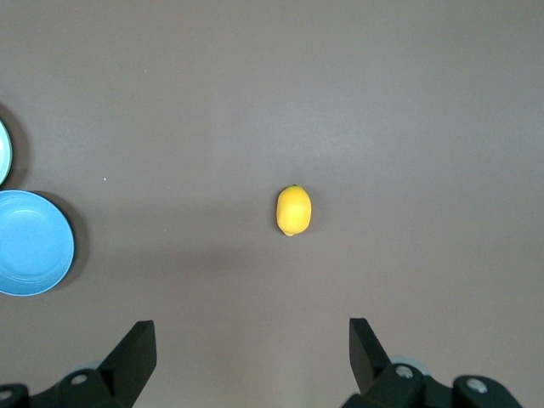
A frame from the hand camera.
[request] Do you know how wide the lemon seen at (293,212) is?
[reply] Roughly 2.3 inches.
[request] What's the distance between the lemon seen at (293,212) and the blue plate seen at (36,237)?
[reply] roughly 19.0 inches
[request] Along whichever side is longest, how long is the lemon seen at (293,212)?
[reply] Maybe 3.3 inches.
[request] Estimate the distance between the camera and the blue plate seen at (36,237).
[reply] Approximately 24.0 inches.
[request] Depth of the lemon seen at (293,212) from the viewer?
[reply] Roughly 22.0 inches.
